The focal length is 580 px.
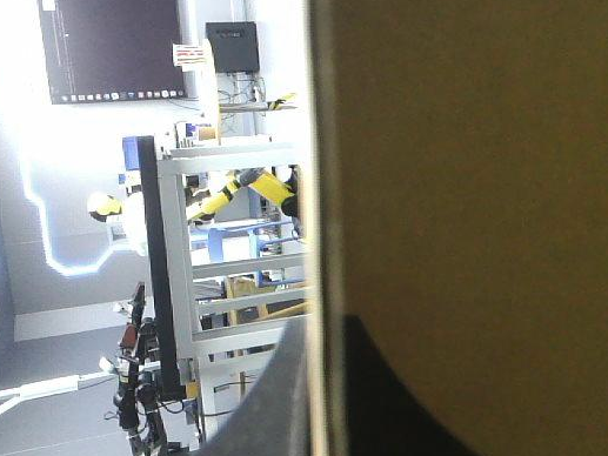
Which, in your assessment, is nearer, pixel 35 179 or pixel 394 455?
pixel 394 455

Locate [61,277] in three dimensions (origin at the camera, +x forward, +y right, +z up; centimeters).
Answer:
(569.6, -231.7, -47.6)

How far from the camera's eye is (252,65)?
5.450m

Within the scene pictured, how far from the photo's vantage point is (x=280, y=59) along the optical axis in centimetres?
469.1

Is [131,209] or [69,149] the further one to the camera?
[69,149]

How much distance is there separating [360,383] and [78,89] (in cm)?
567.2

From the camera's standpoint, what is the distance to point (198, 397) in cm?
196.2

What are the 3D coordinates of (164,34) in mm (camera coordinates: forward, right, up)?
(5286, -1270, 1762)

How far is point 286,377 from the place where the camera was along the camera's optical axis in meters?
0.092

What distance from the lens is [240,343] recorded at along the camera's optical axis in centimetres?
181.7

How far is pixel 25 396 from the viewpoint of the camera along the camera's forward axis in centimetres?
210.5

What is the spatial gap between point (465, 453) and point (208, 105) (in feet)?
11.120

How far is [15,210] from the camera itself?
17.814 ft

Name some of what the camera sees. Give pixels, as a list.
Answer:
- board [513, 188]

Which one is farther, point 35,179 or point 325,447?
point 35,179

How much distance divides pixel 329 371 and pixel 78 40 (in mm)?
5658

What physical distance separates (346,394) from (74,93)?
18.623ft

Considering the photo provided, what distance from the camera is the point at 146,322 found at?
2.236 metres
